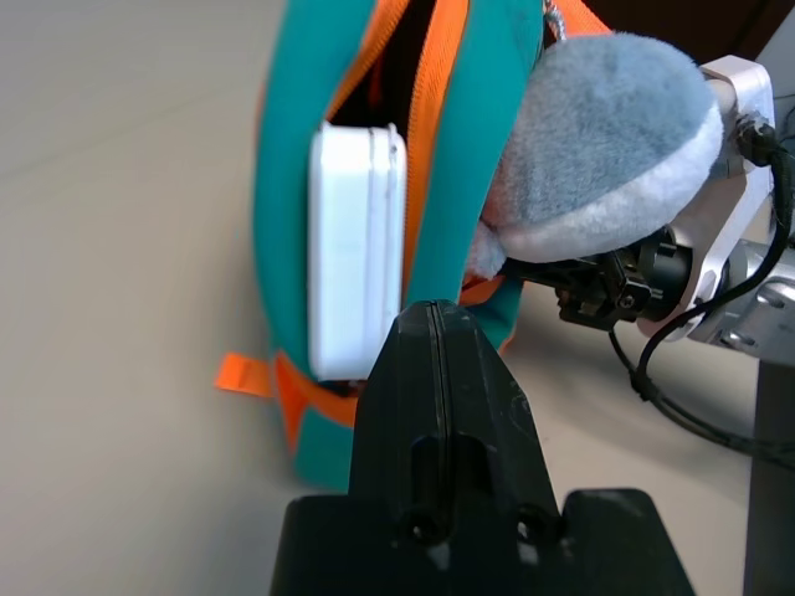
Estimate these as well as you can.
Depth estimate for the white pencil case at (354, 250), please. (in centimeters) 15.4cm
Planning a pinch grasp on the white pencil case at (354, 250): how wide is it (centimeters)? 3.0cm
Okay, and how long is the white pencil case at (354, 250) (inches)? 3.2in
